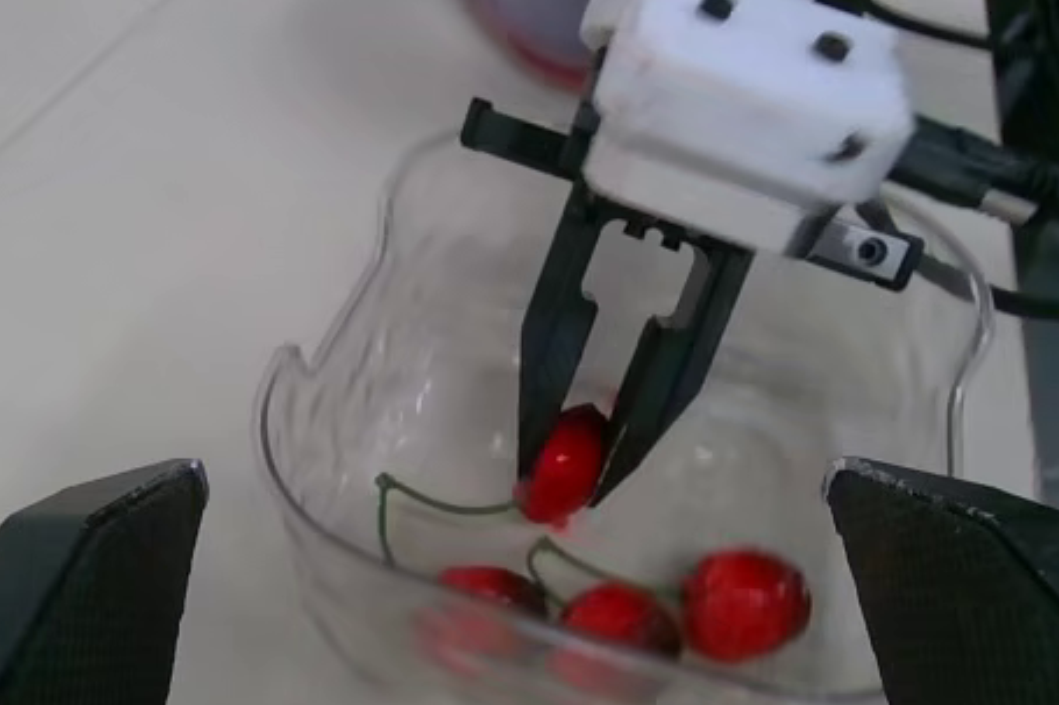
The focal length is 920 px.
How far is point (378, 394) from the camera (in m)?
0.279
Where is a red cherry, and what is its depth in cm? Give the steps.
Pixel: (745, 601)
Endpoints: (686, 609), (811, 600)
Size in pixels = √((811 − 686)² + (609 − 600)²) = 125 px
Real size ≈ 3.0 cm
Depth = focal length × real size ÷ size in pixels = 920 × 3.0 ÷ 125 = 22.1 cm
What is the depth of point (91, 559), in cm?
7.0
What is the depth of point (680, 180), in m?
0.145
